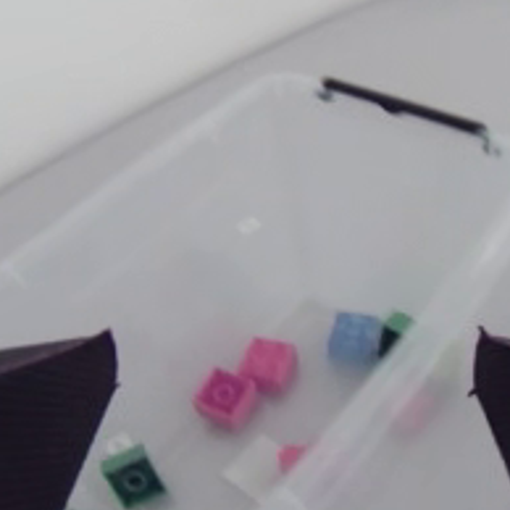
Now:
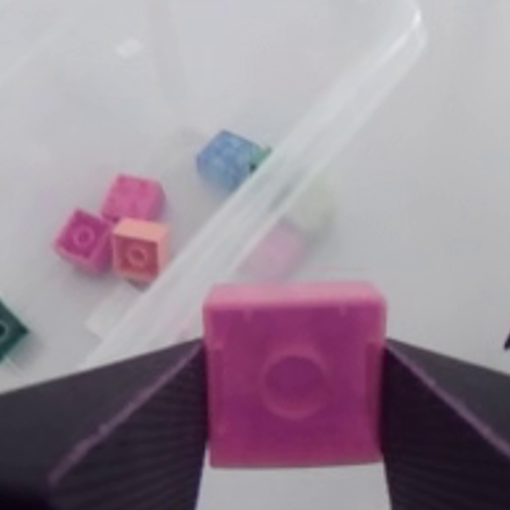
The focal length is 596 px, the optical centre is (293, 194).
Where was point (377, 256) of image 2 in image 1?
hidden
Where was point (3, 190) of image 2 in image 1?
[150, 344]
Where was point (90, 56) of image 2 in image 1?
[234, 224]
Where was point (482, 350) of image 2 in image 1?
out of view
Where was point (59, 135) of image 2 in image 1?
[202, 296]
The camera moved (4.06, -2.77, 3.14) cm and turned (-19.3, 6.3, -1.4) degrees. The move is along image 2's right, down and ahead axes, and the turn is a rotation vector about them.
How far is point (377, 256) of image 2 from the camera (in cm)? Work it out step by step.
Match in image 1: hidden, so can't triangulate
Depth by eye ~ 37.4 cm
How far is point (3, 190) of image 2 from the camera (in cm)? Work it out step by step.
Match in image 1: (150, 344)
Lens distortion: too large to triangulate
Depth by eye ~ 31.8 cm
